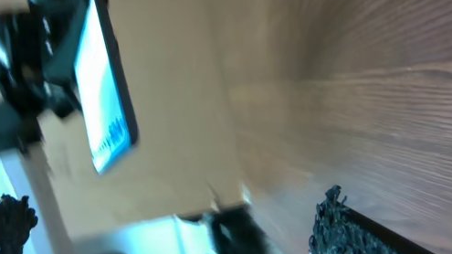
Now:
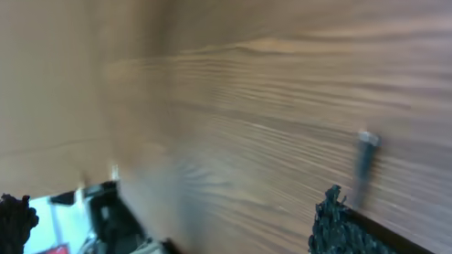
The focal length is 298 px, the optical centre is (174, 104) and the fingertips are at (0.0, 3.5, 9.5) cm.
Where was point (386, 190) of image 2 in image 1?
out of view
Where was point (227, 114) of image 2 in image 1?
[409, 144]
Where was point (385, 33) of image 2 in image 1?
out of view
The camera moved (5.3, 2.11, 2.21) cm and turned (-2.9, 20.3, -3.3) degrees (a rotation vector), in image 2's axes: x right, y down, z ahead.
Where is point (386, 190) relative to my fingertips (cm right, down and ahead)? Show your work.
Same point in image 1: out of view, so can't triangulate
Depth by eye ≈ 18.8 cm
Right of the camera ≈ 13.6 cm
Down from the camera ≈ 5.5 cm
From the fingertips = (right, down, depth) - fingertips = (13.6, 5.5, 18.8) - (0.0, 3.5, 9.5) = (13.6, 2.0, 9.3) cm
Between the fingers? no
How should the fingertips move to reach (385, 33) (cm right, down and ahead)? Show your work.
Same point in image 1: out of view, so can't triangulate
Depth by eye ≈ 17.3 cm
Right of the camera ≈ 12.5 cm
Down from the camera ≈ -4.2 cm
From the fingertips = (right, down, depth) - fingertips = (12.5, -4.2, 17.3) - (0.0, 3.5, 9.5) = (12.5, -7.7, 7.8) cm
Between the fingers? no
